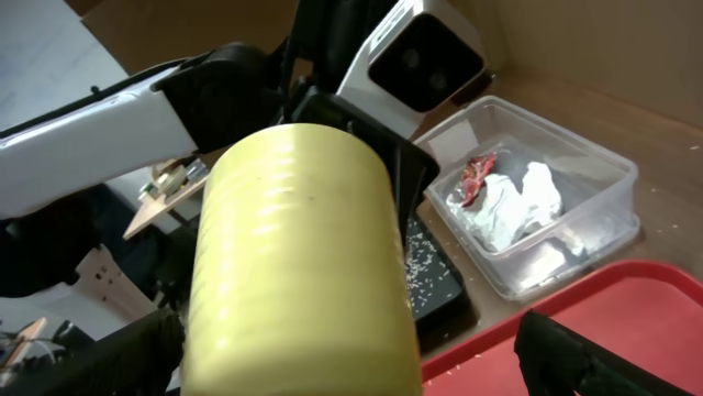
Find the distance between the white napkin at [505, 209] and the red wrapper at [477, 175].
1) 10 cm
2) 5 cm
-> 1
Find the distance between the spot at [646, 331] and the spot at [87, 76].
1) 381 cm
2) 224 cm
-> 1
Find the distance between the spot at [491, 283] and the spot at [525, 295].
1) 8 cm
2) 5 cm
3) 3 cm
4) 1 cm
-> 2
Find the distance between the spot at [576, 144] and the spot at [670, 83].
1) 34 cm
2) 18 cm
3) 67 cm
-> 2
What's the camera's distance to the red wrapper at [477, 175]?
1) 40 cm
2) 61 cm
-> 2
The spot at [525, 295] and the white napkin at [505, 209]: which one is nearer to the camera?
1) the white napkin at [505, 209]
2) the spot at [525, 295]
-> 2
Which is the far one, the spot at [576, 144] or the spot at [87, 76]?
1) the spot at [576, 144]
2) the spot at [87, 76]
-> 2
